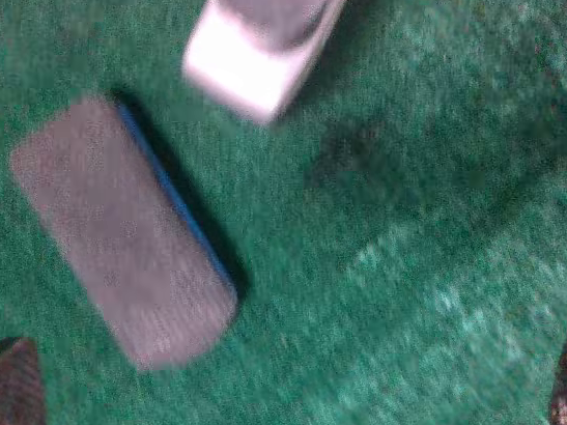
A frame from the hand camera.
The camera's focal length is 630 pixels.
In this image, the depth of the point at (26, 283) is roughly 0.305 m.
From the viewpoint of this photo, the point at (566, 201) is 0.307 m away.
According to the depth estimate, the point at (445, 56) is 0.298 m from the camera.
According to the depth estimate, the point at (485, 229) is 0.307 m from the camera.
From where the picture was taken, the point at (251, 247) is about 0.306 m away.
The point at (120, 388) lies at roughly 0.312 m from the camera.
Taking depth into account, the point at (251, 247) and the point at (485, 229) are 0.113 m apart.
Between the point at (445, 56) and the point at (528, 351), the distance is 0.149 m.
